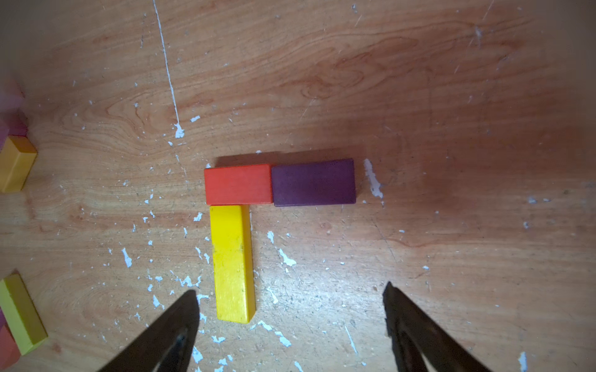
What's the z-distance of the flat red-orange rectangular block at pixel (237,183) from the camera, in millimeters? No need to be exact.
About 166 mm from the camera.

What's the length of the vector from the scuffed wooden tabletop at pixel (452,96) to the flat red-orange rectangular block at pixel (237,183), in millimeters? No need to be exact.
That's roughly 159 mm.

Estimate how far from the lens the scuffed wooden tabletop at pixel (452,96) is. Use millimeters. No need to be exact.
The scuffed wooden tabletop at pixel (452,96) sits about 135 mm away.

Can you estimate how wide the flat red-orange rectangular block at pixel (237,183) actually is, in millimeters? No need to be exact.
Around 28 mm, I'd say.

